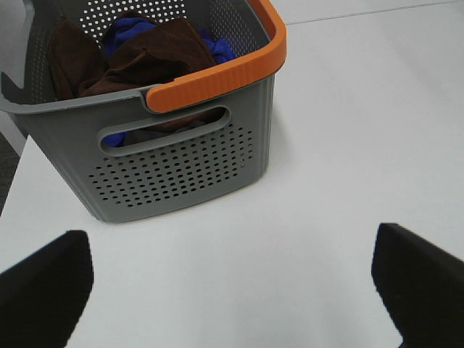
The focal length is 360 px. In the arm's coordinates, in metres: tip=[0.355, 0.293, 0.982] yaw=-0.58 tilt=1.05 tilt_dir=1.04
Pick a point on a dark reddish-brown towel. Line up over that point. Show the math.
Dark reddish-brown towel: pixel (151, 54)
Where the gripper would land: below the image
Offset right in the image ~ -0.110 m
Offset up in the image ~ 0.339 m
Image right, in the arm's axes = (cos(yaw), sin(yaw)) = (cos(-0.58), sin(-0.58)) = (0.836, -0.548)
Image up, in the arm's axes = (-sin(yaw), cos(yaw)) = (0.548, 0.836)
Move = offset right * image right + offset up * image up = -0.110 * (0.836, -0.548) + 0.339 * (0.548, 0.836) = (0.094, 0.344) m
Target = tip + move = (0.355, 0.293) + (0.094, 0.344) = (0.449, 0.637) m
Length of the move = sqrt(0.094**2 + 0.344**2) = 0.357 m
Lined up to begin with (within 0.02 m)? 0.357 >= 0.02, so no
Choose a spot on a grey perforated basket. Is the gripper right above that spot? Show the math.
Grey perforated basket: pixel (174, 166)
Where the gripper would land: below the image
Offset right in the image ~ -0.069 m
Offset up in the image ~ 0.174 m
Image right, in the arm's axes = (cos(yaw), sin(yaw)) = (cos(-0.58), sin(-0.58)) = (0.836, -0.548)
Image up, in the arm's axes = (-sin(yaw), cos(yaw)) = (0.548, 0.836)
Move = offset right * image right + offset up * image up = -0.069 * (0.836, -0.548) + 0.174 * (0.548, 0.836) = (0.038, 0.183) m
Target = tip + move = (0.355, 0.293) + (0.038, 0.183) = (0.393, 0.476) m
Length of the move = sqrt(0.038**2 + 0.183**2) = 0.187 m
Lined up (within 0.02 m)? 0.187 >= 0.02, so no
